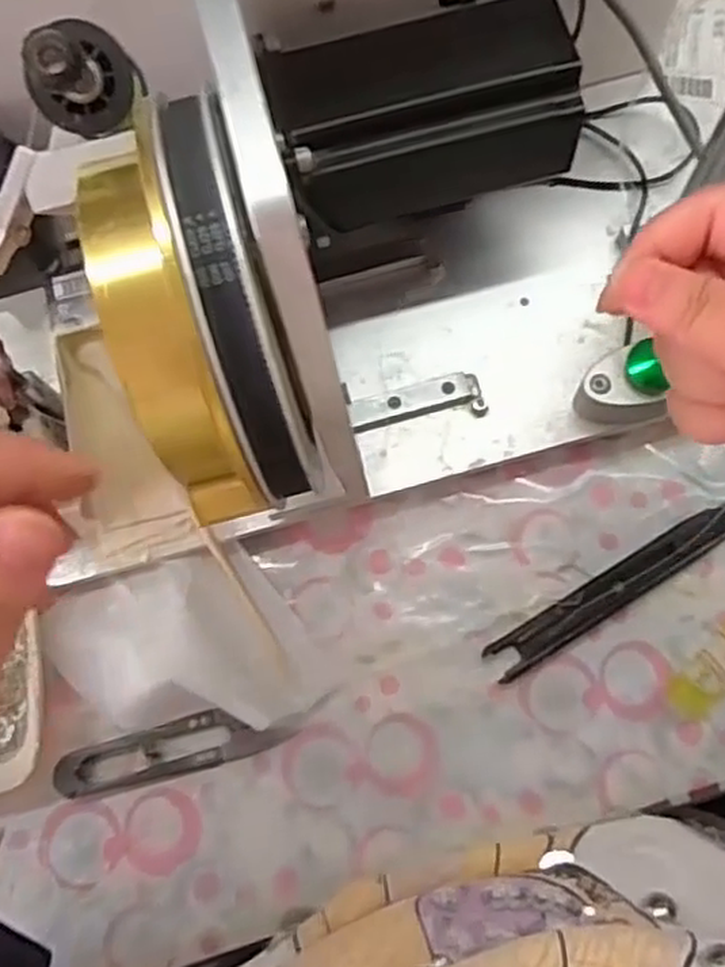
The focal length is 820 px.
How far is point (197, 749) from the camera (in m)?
0.34
